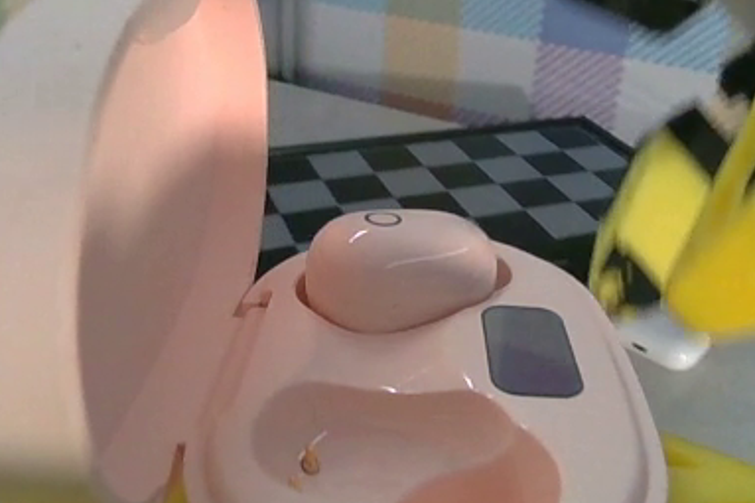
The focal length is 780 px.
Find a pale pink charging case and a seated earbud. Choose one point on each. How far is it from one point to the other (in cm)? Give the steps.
Pale pink charging case: at (40, 320), depth ≈ 4.1 cm
Seated earbud: at (385, 271), depth ≈ 8.1 cm
Gap in the image plane ≈ 1.7 cm
Depth gap = 8.1 - 4.1 = 4.0 cm
Distance = sqrt(gap in the image plane^2 + depth gap^2) = sqrt(1.7^2 + 4.0^2) = 4.3 cm
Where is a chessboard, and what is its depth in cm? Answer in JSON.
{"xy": [539, 182], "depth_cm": 56.9}
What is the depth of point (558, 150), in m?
0.62
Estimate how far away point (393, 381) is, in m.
0.07
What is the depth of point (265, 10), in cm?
87.3
